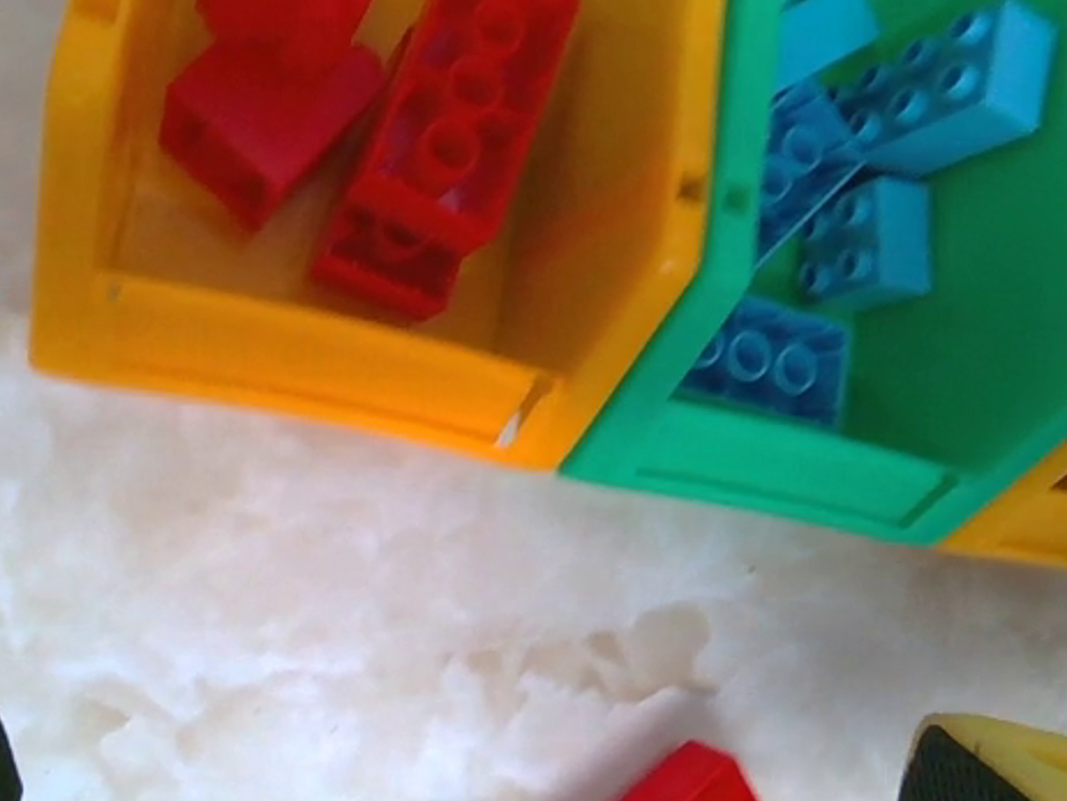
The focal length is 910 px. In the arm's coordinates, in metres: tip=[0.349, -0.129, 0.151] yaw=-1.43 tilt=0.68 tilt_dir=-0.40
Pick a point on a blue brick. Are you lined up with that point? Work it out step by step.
Blue brick: at (961, 93)
Going straight down, the gripper lands at: (235, 620)
Error right in the image ≈ 0.172 m
Error up in the image ≈ 0.136 m
Image right, in the arm's axes = (cos(yaw), sin(yaw)) = (cos(-1.43), sin(-1.43)) = (0.140, -0.990)
Image up, in the arm's axes = (-sin(yaw), cos(yaw)) = (0.990, 0.140)
Move = error right × image right + error up × image up = 0.172 × (0.140, -0.990) + 0.136 × (0.990, 0.140) = (0.159, -0.151) m
New position = tip + move = (0.349, -0.129) + (0.159, -0.151) = (0.508, -0.280) m
Length of the move = √(0.159² + (-0.151)²) = 0.219 m
Lined up (within 0.02 m)? 0.219 ≥ 0.02, so no
